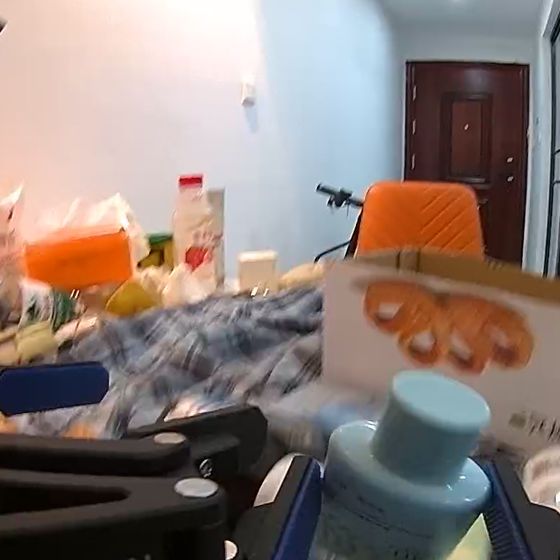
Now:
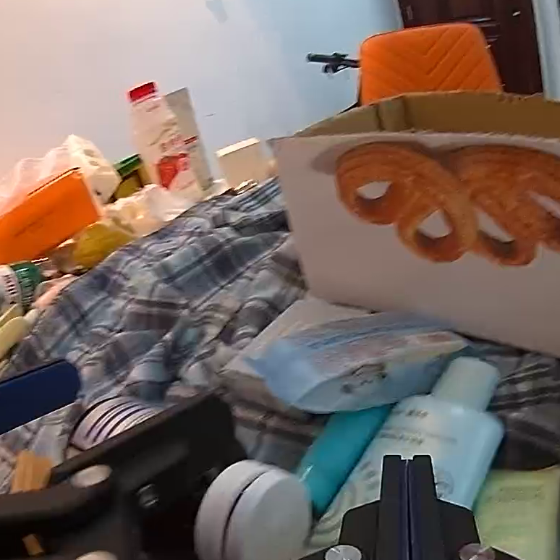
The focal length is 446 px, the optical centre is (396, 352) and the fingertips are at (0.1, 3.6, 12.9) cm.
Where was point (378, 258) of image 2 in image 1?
[381, 356]
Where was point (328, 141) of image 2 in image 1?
[363, 271]
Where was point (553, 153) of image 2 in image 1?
[509, 302]
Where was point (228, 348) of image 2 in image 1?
[256, 401]
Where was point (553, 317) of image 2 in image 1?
[491, 412]
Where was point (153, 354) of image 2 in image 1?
[194, 389]
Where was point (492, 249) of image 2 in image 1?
[457, 360]
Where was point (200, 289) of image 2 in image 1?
[226, 360]
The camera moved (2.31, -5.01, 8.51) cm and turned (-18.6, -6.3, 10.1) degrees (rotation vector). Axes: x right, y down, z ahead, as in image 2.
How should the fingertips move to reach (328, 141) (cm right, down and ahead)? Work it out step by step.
Match in image 1: (363, 271)
Lens distortion: too large to triangulate
Depth by eye ≈ 17.9 cm
Right of the camera ≈ -3.0 cm
Down from the camera ≈ -9.3 cm
Offset = (right, down, depth) - fingertips = (-3.0, -9.3, 17.9) - (0.1, 3.6, 12.9) = (-3.1, -12.9, 5.0) cm
If I closed now, would that point be between the fingertips? no
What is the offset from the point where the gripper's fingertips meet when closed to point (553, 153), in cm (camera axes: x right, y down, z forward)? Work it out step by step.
Match in image 1: (509, 302)
Lens distortion: too large to triangulate
Depth by eye ≈ 13.6 cm
Right of the camera ≈ 5.4 cm
Down from the camera ≈ -6.9 cm
Offset = (right, down, depth) - fingertips = (5.4, -6.9, 13.6) - (0.1, 3.6, 12.9) = (5.3, -10.5, 0.7) cm
If I closed now, would that point be between the fingertips? no
